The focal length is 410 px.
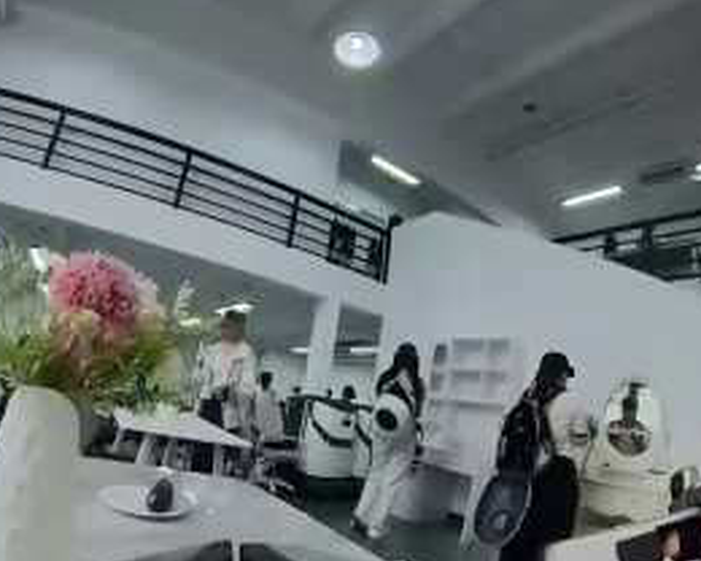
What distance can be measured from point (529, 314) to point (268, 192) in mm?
3238

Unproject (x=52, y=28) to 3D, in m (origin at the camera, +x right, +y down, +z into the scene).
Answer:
(-3.201, -3.175, 3.661)

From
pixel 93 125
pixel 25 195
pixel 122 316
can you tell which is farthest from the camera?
pixel 93 125

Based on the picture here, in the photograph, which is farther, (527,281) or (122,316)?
(527,281)

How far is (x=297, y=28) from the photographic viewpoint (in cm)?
548.2

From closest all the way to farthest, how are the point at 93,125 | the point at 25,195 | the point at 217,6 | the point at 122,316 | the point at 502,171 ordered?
the point at 122,316 < the point at 25,195 < the point at 93,125 < the point at 217,6 < the point at 502,171

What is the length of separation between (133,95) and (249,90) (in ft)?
5.142

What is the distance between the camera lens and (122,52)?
13.647ft

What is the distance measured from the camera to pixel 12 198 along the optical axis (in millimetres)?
3026

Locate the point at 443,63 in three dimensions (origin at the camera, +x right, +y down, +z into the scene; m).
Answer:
(1.505, -3.263, 6.166)

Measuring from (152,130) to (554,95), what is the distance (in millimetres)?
5923

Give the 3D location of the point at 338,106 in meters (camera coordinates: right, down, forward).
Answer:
(-0.096, -2.500, 5.873)

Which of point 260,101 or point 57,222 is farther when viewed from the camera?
point 260,101

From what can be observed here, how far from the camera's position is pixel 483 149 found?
787.2 centimetres

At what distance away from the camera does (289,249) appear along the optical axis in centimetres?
489.8

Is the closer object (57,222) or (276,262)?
(57,222)

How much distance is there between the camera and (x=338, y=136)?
601.8 cm

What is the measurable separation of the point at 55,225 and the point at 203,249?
172.1 cm

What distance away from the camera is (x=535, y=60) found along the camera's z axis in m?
5.805

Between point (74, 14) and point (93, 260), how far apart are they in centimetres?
562.2

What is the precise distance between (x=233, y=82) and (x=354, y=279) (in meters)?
3.025

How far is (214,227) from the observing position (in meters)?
4.333

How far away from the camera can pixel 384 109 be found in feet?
21.125
